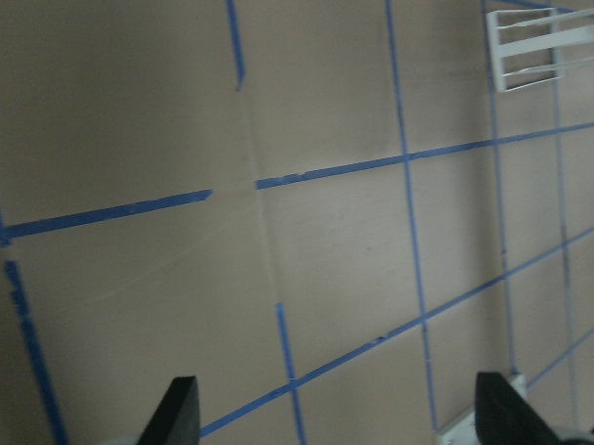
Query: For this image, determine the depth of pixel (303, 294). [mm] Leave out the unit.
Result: 524
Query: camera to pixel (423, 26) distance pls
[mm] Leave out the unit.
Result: 607
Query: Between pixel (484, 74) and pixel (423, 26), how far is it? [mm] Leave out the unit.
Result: 151
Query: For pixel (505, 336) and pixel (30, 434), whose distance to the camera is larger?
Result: pixel (505, 336)
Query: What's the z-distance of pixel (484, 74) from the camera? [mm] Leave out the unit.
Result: 693
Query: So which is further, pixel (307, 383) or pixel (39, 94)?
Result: pixel (307, 383)
